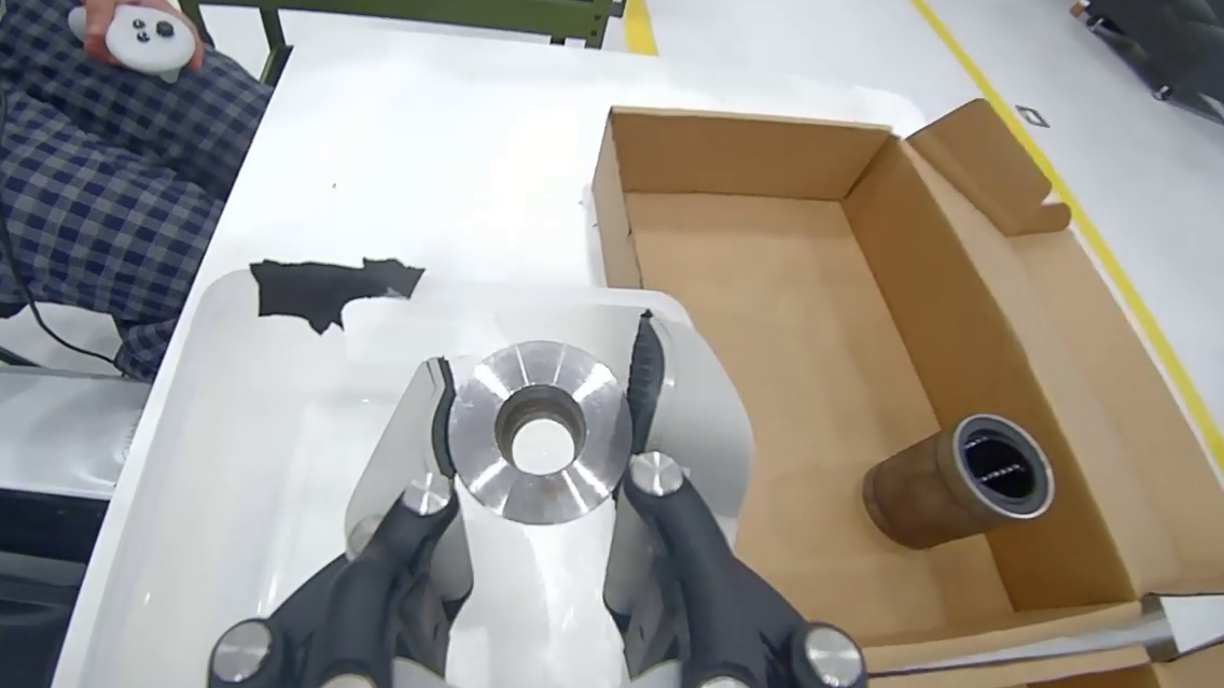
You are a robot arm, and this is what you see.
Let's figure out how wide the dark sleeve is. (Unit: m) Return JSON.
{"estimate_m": 0.052}
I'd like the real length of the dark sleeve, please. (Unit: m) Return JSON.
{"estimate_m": 0.087}
